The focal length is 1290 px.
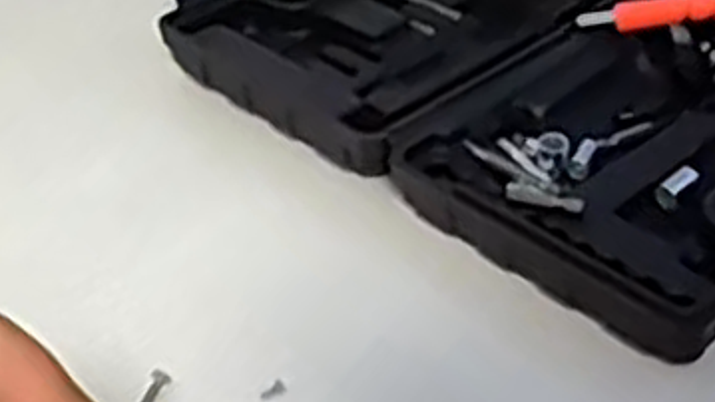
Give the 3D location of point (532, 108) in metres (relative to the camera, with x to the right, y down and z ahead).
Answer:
(0.082, -0.044, 0.603)

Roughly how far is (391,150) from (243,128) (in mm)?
111

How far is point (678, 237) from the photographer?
53.1cm

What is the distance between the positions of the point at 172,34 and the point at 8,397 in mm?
377

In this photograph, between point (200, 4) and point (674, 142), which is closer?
point (674, 142)

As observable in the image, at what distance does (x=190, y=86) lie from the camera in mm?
687

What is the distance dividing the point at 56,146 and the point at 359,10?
0.174 metres

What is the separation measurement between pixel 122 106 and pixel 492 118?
0.207m

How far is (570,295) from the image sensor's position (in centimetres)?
50.9

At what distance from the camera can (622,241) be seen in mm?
524

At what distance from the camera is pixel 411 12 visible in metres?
0.704

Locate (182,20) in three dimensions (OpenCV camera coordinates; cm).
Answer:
(-9.3, -9.5, 68.1)

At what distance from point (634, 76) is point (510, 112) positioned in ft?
0.258

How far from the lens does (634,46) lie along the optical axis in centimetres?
64.6

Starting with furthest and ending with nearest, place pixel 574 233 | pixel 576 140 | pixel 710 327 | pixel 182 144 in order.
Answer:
pixel 182 144, pixel 576 140, pixel 574 233, pixel 710 327

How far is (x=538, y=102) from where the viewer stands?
1.996ft

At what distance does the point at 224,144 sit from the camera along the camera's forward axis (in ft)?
2.128

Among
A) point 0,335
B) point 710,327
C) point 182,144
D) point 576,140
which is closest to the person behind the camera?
point 0,335

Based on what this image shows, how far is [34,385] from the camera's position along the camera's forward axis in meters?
0.323

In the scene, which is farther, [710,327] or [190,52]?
[190,52]

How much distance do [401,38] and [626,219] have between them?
19.9 cm

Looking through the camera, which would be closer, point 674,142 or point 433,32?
point 674,142

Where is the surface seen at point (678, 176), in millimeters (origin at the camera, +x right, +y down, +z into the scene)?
(140, -11, 560)
